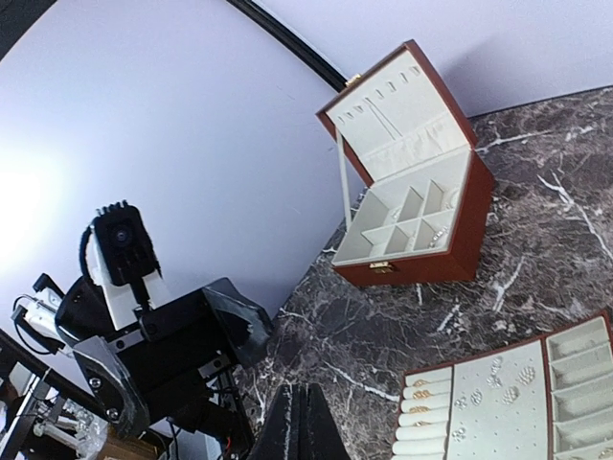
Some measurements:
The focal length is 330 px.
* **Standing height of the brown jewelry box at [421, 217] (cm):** 20.7
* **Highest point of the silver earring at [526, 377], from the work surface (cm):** 2.5
